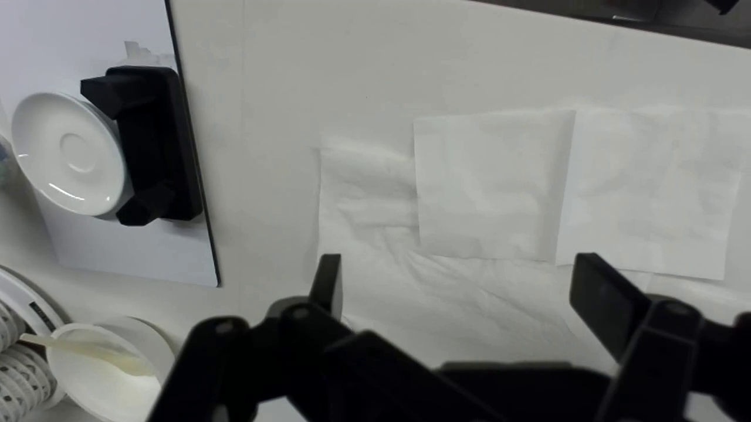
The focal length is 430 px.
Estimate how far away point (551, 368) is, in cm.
9.6
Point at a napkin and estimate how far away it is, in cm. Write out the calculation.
Location: (493, 188)
Endpoints: (416, 178), (564, 186)
Size in the image = √((564 − 416)² + (186 − 178)²) = 148 px
Physical size ≈ 11.5 cm
Depth = focal length × physical size ÷ size in the image = 430 × 11.5 ÷ 148 = 33.4 cm
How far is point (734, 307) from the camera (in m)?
0.34
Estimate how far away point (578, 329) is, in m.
0.38
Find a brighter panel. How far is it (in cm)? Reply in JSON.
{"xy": [650, 193], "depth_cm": 32.1}
